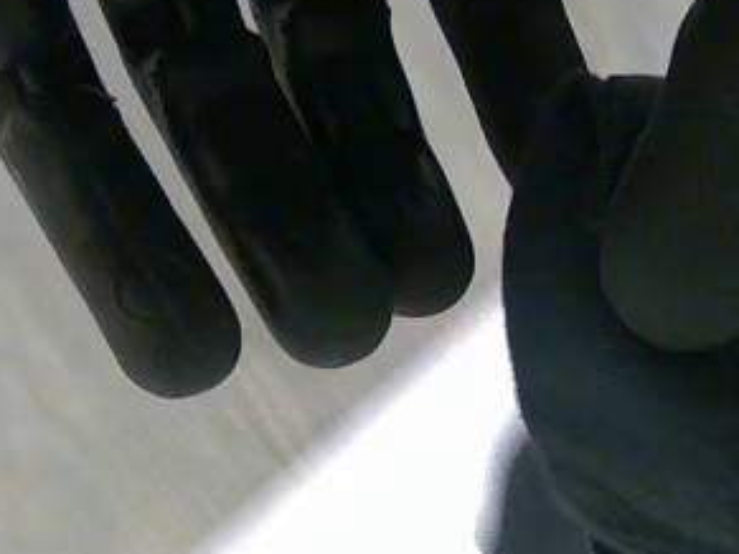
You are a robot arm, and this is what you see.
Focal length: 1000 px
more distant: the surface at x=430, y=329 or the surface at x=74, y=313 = surface at x=430, y=329
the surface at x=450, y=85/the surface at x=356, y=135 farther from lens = surface at x=450, y=85
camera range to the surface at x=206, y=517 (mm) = 693
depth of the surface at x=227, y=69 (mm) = 133
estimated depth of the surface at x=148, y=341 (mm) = 123
